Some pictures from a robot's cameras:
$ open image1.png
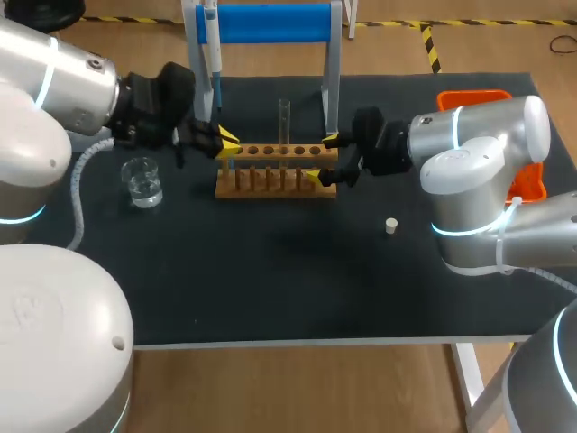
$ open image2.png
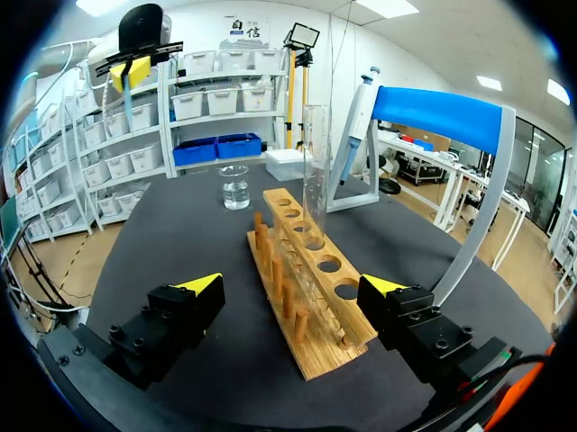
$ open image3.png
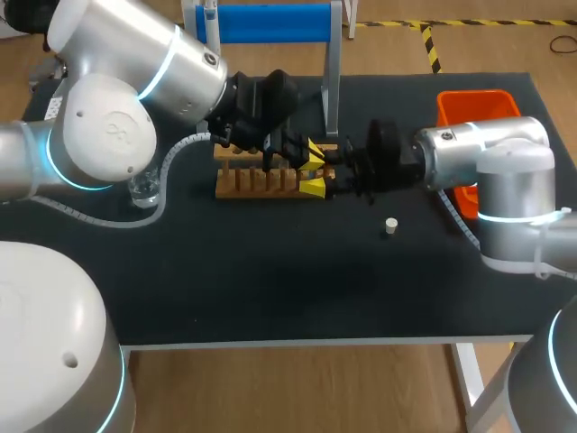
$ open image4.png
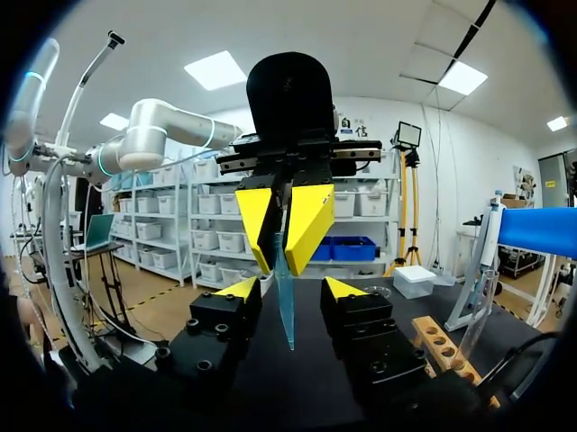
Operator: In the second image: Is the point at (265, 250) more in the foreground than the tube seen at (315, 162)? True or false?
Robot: false
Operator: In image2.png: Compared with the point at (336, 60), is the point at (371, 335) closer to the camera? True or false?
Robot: true
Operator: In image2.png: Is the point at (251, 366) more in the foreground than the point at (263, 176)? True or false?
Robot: true
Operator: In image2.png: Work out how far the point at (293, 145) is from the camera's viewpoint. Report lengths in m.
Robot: 2.383
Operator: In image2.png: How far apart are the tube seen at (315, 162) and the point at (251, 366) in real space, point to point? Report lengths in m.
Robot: 0.197
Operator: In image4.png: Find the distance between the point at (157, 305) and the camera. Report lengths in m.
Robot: 1.458
